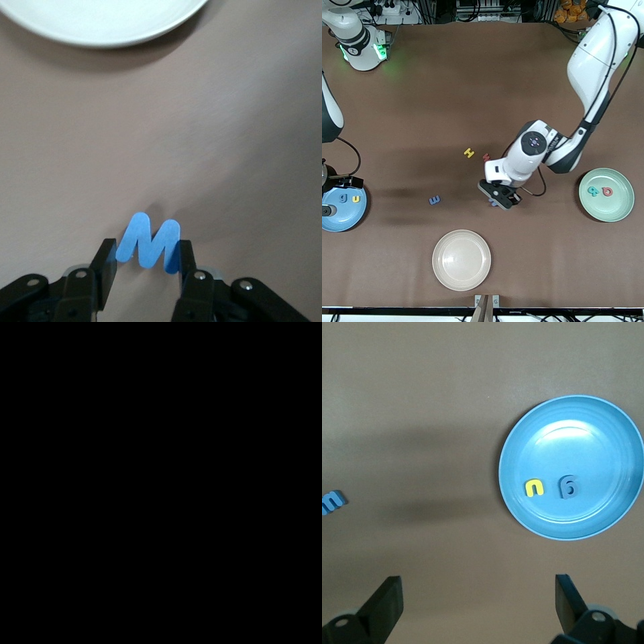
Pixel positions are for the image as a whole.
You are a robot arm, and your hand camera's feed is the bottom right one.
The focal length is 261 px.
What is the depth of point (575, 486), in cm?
36.4
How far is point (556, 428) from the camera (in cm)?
35.0
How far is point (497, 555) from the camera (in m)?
0.399
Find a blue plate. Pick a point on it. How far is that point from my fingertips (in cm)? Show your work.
Where the fingertips would meet: at (479, 578), depth ≈ 16.4 cm
Blue plate: at (616, 436), depth ≈ 35.0 cm
Forward = object depth - fingertip depth = 35.0 - 16.4 = 18.6 cm
Right of the fingertips ≈ 17.3 cm
Down from the fingertips ≈ -12.4 cm
Total distance = √(forward² + right² + down²) = √(18.6² + 17.3² + (-12.4)²) = 28.3 cm
